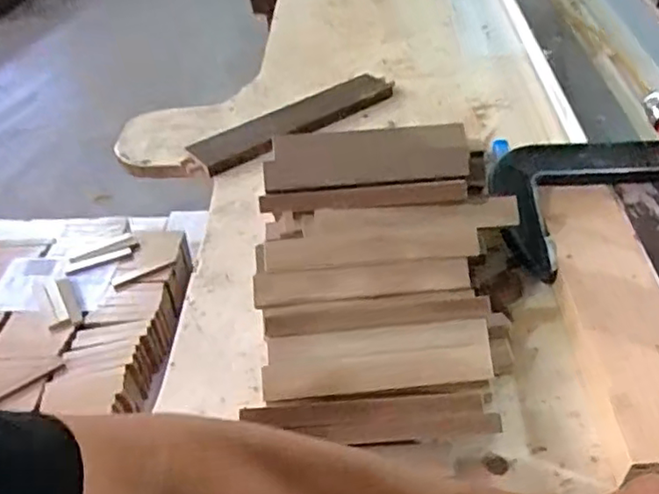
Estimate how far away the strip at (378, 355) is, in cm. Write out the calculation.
Endpoints: (261, 373), (491, 351)
Actual size ≈ 18.0 cm
Apparent size = √((491 − 261)² + (373 − 351)²) = 231 px
Focal length ≈ 620 px
Distance = focal length × actual size ÷ apparent size = 620 × 18.0 ÷ 231 = 48.3 cm
